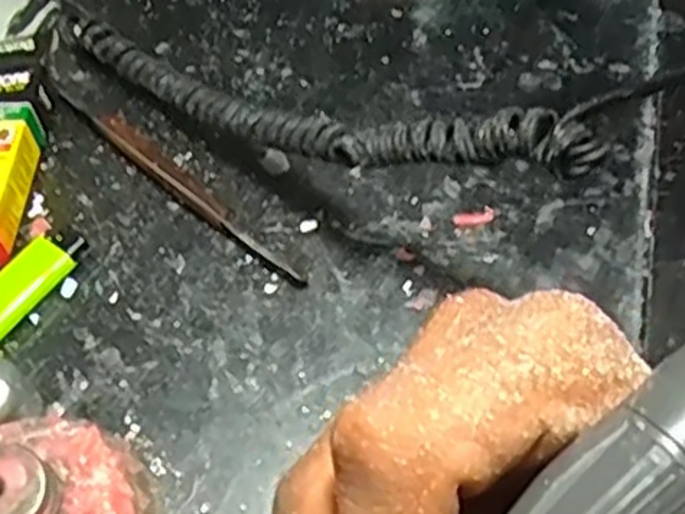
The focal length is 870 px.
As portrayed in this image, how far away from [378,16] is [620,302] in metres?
0.192

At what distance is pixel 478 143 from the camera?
10.86 inches

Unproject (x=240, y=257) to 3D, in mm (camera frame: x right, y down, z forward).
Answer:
(-44, 0, 371)

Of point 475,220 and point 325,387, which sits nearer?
point 325,387

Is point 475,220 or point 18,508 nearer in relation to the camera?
point 18,508

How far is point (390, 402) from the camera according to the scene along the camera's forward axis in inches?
5.50

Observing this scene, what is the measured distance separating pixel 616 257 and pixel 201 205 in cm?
17.6

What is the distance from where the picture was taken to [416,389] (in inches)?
5.59

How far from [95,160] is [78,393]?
11.6 centimetres

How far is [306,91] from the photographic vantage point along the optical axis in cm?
42.1

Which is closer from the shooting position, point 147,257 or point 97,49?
point 147,257

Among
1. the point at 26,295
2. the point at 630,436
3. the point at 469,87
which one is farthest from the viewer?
the point at 469,87

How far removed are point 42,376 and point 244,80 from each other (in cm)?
17.2

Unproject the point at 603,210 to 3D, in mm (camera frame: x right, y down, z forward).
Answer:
(111, -20, 378)

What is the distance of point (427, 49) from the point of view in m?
0.430

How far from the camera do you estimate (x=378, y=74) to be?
0.423m

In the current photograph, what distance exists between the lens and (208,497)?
1.042ft

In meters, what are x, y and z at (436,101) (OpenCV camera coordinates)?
(0.044, -0.073, 0.414)

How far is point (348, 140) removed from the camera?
1.029 feet

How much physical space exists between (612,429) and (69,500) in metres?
0.181

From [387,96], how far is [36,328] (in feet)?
0.626

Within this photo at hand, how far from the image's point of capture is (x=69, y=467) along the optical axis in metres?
0.271

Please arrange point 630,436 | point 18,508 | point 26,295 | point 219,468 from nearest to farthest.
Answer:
point 630,436 < point 18,508 < point 219,468 < point 26,295
